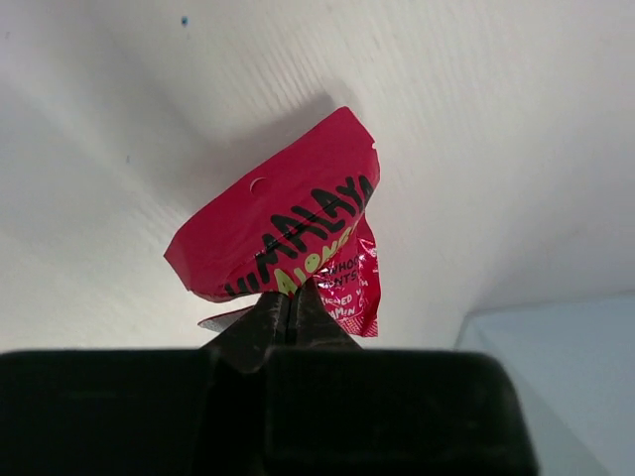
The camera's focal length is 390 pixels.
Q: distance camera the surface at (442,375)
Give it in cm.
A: 3.3 cm
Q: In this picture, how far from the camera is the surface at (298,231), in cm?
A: 12.8 cm
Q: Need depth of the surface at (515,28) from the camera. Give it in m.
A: 0.163 m
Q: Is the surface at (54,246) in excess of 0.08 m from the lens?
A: Yes
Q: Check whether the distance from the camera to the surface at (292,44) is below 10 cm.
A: No
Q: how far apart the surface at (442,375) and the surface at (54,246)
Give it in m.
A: 0.170 m
